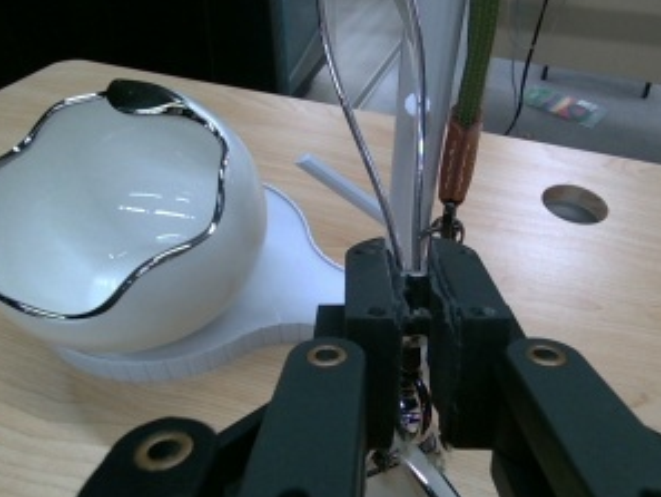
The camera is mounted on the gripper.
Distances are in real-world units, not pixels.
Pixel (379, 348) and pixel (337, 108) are 42.1 centimeters apart.
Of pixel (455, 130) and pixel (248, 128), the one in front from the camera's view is pixel (455, 130).
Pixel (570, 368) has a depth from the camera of 6.6 centimeters.
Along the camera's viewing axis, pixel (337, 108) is 47.0 centimeters out.
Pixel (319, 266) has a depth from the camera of 29.7 centimeters.
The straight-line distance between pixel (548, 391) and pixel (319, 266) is 23.8 centimeters.
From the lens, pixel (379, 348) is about 7.8 centimeters away.
